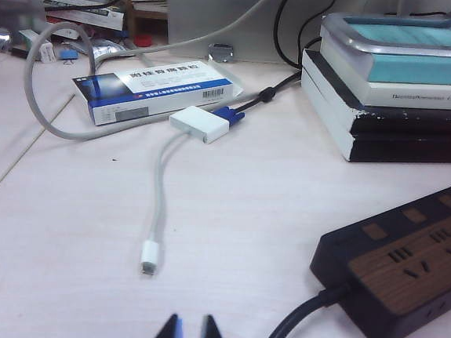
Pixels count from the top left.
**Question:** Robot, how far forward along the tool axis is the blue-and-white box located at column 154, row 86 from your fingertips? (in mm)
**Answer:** Approx. 392 millimetres

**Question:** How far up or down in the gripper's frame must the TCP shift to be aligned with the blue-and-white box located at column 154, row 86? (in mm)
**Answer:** 42 millimetres down

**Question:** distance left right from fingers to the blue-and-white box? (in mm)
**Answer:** 88 millimetres to the left

